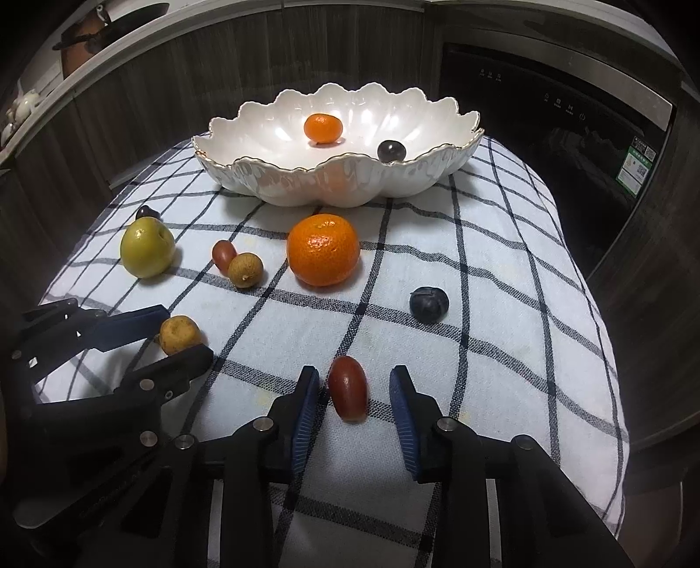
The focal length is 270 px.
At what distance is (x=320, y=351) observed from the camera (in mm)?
139

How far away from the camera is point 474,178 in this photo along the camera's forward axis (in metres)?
0.245

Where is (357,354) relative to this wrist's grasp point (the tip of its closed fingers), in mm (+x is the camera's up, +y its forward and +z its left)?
(9, 9, -1)

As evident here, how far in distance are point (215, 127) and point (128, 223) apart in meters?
0.151

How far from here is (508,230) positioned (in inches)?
7.54

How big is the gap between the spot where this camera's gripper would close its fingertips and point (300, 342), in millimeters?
36

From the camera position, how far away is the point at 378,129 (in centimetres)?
29.9

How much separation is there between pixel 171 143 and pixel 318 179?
0.683 meters

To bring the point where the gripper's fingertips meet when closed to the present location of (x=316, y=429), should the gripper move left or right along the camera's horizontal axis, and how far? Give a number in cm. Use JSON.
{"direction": "left", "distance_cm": 1.8}

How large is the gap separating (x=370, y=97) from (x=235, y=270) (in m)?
0.314

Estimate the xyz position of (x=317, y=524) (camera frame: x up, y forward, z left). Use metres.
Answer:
(-0.096, 0.086, 0.016)

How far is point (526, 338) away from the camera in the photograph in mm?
134

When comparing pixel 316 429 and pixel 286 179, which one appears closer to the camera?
pixel 316 429

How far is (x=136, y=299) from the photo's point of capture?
0.531 ft

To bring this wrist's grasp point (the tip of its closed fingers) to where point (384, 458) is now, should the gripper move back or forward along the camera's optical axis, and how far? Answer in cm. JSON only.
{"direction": "back", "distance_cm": 2.4}

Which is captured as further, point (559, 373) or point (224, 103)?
point (224, 103)

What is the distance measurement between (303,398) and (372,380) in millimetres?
44

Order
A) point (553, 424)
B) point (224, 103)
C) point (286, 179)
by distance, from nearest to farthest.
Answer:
point (553, 424), point (286, 179), point (224, 103)

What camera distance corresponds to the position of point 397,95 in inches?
11.12

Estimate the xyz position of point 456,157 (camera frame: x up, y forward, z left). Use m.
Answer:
(0.103, 0.163, -0.073)

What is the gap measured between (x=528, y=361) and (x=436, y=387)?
0.189 ft

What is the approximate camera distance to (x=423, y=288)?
14.9cm

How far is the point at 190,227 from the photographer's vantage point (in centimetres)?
21.2

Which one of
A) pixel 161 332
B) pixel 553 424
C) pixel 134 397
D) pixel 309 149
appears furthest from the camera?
pixel 309 149

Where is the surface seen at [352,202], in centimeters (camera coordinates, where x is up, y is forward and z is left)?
(6.8, 17.8, 0.1)

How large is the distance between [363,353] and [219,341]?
0.083 metres

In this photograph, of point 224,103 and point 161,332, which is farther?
point 224,103
